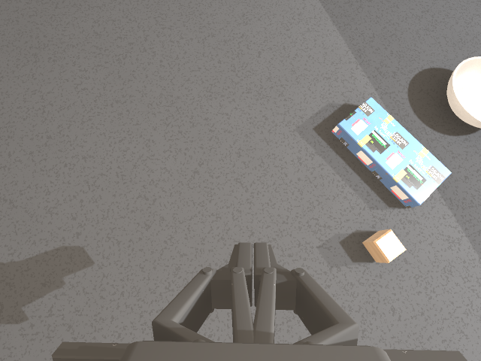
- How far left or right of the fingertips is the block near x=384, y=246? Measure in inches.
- 5.3in right
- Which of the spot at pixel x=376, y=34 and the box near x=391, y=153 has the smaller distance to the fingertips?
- The box near x=391, y=153
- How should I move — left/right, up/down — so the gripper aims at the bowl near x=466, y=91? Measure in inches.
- 11.2in right, then 4.4in up
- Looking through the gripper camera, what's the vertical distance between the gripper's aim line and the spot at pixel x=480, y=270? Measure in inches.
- 3.3in down
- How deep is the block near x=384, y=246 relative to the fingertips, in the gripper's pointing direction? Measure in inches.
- About 3.9in
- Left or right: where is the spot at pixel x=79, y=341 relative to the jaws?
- Left
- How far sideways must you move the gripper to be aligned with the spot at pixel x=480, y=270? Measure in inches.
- 10.0in right
